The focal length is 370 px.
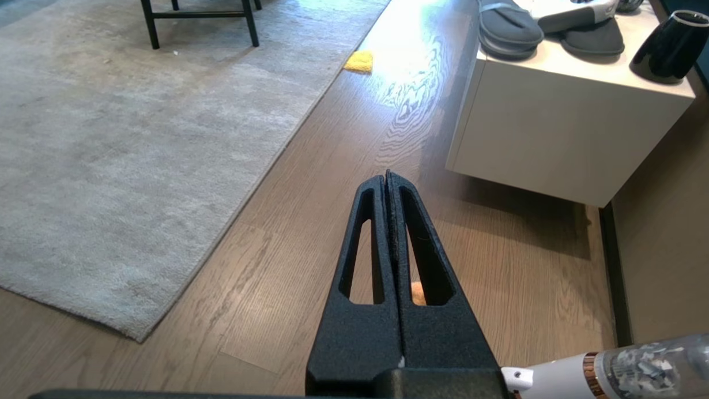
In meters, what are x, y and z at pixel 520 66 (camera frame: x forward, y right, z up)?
(0.701, 0.314, 0.253)

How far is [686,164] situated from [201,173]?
1.132m

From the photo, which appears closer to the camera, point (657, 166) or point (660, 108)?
point (660, 108)

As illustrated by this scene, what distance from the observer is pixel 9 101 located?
48.04 inches

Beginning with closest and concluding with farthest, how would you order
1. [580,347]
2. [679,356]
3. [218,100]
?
[679,356], [580,347], [218,100]

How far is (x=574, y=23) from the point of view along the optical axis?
738 millimetres

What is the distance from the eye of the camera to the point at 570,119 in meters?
0.742

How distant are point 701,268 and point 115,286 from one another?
1125 mm

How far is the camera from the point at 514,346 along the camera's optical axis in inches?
29.61

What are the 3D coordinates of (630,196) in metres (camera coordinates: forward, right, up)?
(0.884, 0.665, 0.008)

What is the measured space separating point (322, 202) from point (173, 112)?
62.8 cm

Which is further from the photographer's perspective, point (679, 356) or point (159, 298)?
point (159, 298)

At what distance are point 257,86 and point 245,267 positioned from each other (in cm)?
74.5

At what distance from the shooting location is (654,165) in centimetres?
82.1

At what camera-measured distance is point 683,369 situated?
0.420 meters

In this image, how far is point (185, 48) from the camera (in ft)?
4.892

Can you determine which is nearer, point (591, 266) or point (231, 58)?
point (591, 266)

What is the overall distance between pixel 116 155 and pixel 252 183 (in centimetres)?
42.3

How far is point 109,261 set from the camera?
0.840 meters

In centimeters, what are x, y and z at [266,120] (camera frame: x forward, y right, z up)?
(121.0, -28.8, 25.7)

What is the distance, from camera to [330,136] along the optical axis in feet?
3.843

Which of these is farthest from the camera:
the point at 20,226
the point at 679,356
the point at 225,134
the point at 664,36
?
the point at 225,134

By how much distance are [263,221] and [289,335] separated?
0.309m
